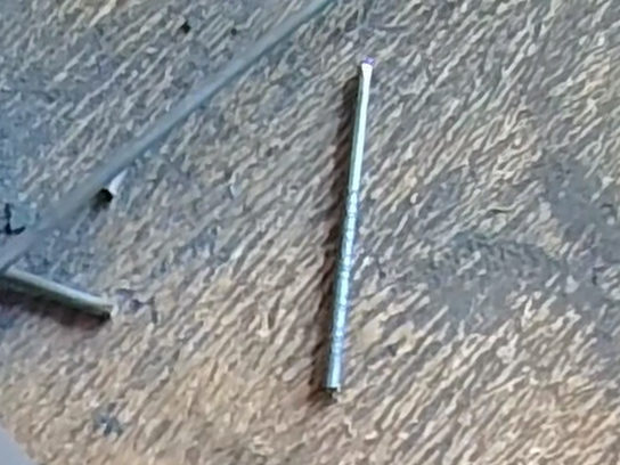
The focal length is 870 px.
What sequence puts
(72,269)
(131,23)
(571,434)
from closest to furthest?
(571,434), (72,269), (131,23)

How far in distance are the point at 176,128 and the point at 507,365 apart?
30.6 centimetres

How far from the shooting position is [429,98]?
674 mm

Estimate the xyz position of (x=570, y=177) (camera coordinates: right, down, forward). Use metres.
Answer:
(0.196, -0.042, 0.646)

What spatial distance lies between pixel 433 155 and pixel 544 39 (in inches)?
5.36

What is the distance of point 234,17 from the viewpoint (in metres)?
0.70

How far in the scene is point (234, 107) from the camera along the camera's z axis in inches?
26.66

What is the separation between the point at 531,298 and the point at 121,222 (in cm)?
30.5

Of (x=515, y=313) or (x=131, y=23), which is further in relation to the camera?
(x=131, y=23)

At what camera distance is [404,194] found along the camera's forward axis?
2.129 ft

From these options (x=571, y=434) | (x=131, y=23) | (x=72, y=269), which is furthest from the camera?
(x=131, y=23)

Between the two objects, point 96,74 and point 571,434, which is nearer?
point 571,434

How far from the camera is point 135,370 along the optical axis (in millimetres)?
613

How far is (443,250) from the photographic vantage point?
0.63 meters

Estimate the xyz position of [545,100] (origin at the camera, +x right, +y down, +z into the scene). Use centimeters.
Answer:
(18.3, -10.2, 66.7)

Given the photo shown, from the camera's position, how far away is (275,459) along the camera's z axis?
587 millimetres

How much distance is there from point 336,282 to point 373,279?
28 millimetres

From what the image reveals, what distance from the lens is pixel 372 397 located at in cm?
59.7

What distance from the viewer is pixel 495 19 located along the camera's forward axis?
69.4 centimetres

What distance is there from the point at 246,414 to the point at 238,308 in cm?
7.6

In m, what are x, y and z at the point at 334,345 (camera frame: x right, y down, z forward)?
(0.017, 0.079, 0.604)

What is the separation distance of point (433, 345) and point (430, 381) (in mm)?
25
